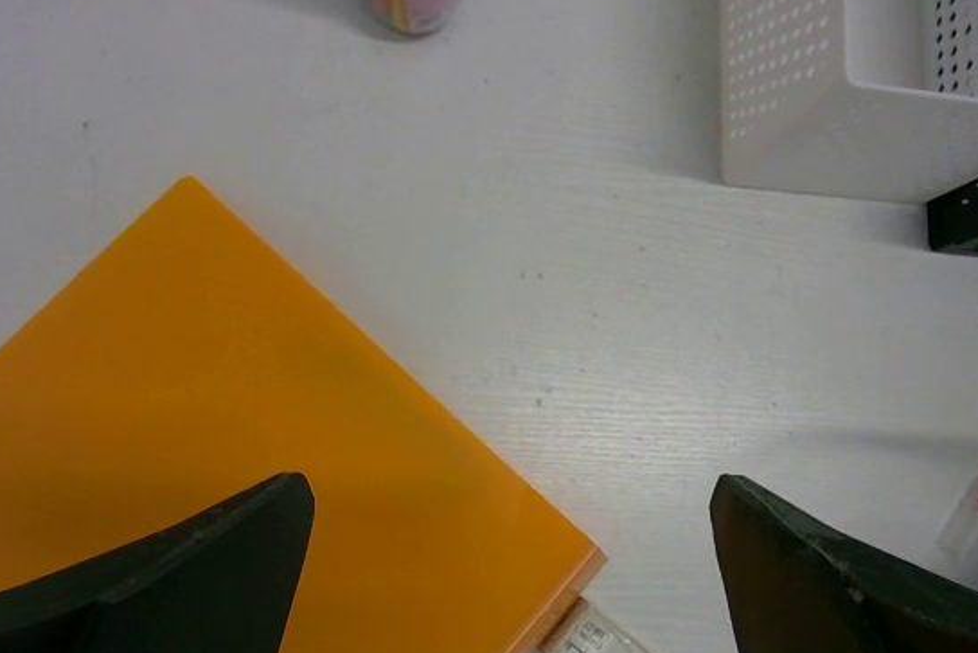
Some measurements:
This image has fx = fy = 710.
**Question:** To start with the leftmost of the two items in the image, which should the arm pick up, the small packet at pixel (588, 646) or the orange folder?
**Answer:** the orange folder

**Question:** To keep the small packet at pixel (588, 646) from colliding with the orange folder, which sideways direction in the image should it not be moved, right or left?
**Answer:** left

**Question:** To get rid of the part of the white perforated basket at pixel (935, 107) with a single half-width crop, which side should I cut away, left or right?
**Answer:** right

